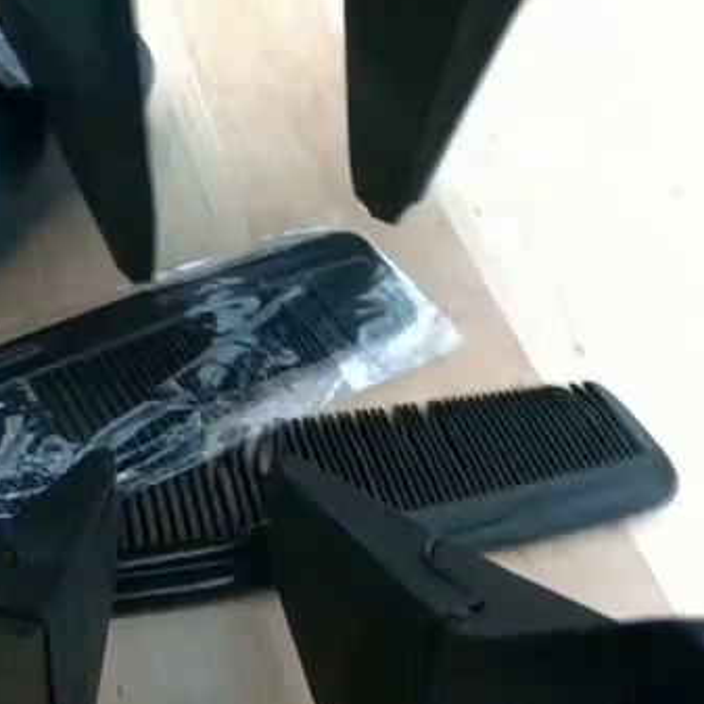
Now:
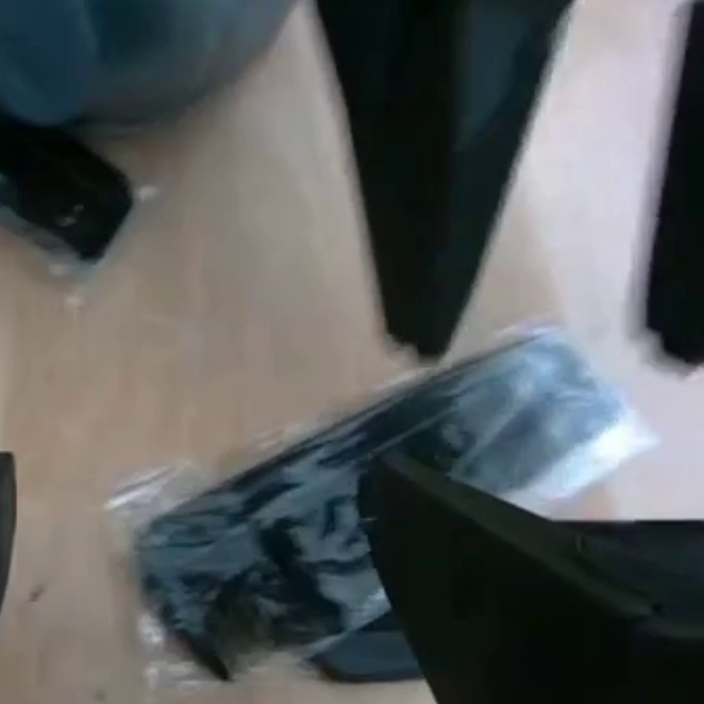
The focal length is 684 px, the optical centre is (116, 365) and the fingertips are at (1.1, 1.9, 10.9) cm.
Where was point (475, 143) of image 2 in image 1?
[91, 78]
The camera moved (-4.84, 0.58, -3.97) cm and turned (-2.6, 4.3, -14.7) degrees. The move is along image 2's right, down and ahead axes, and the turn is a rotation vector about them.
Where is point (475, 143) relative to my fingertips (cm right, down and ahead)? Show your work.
Match in image 1: (91, 78)
Lens distortion: small
With the camera's turn undone = (91, 78) rotated by (2.6, -4.3, 14.7) degrees = (118, 37)
Shift in x = 118 − 475 = -357 px
Pixels from centre = 118 − 116 = 2 px
Depth = (focal length × move right − pixels from centre × move ahead) ÷ shift = (684 × (-4.84) − 2 × (-3.97)) ÷ (-357) = (-3310.56 − (-7.94)) ÷ (-357) = -3302.62 ÷ (-357) = 9.3 cm
Right of the camera = (x − centre x) × depth ÷ focal length = (475 − 116) × 9.3 ÷ 684 = 4.9 cm
Down from the camera = (y − centre y) × depth ÷ focal length = (143 − 365) × 9.3 ÷ 684 = -3.0 cm
Offset = (right, down, depth) − fingertips = (4.9, -3.0, 9.3) − (1.1, 1.9, 10.9) = (3.8, -4.9, -1.6) cm
Between the fingers? no
